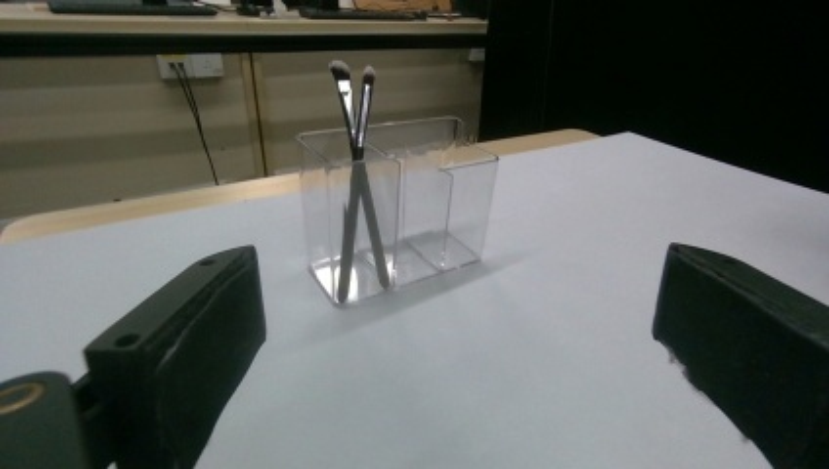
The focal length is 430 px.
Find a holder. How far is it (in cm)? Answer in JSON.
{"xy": [415, 190], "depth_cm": 26.5}
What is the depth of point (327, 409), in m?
0.21
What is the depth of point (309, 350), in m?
0.25
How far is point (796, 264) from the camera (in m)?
0.36
